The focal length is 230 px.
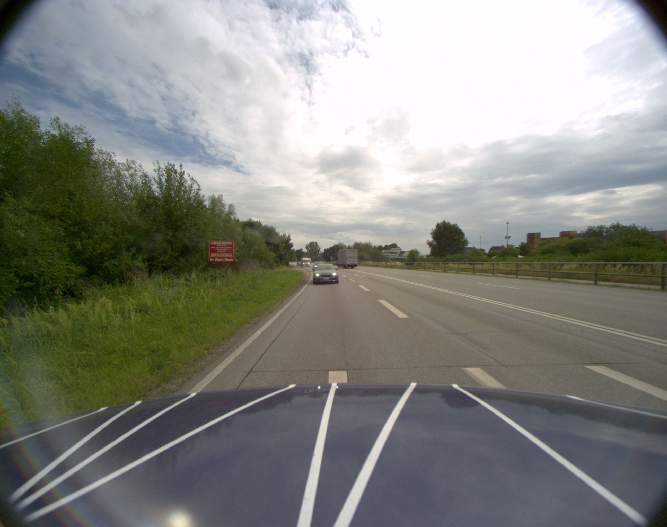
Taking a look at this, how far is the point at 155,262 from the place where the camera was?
42.7 ft

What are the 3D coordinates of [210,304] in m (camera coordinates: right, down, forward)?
(-4.27, 1.30, 8.07)

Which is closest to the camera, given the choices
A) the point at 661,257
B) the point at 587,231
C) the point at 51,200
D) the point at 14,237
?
the point at 14,237

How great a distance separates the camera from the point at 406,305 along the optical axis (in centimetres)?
854

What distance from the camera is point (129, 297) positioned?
7.38 m

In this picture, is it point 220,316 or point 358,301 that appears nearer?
point 220,316

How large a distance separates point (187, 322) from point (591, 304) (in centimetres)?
1243

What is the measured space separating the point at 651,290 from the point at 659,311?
653 cm

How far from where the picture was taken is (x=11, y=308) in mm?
7354

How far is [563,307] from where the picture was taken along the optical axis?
7.40m

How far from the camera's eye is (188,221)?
49.4 feet

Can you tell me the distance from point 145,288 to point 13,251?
11.8ft

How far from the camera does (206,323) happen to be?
639 cm

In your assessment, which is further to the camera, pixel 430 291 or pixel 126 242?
pixel 126 242

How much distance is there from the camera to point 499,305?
808cm

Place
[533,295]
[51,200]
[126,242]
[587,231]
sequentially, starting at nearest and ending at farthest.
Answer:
1. [51,200]
2. [533,295]
3. [126,242]
4. [587,231]

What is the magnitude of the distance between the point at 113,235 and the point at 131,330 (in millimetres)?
9302

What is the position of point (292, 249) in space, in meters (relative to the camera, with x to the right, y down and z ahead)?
(-11.43, -4.41, 63.69)

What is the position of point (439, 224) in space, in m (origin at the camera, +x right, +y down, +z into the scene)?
(30.67, -12.27, 68.52)

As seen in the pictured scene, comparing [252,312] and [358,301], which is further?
[358,301]

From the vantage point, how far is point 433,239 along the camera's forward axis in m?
69.5

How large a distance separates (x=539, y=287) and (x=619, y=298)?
3.61 metres

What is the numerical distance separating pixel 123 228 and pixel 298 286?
34.0ft
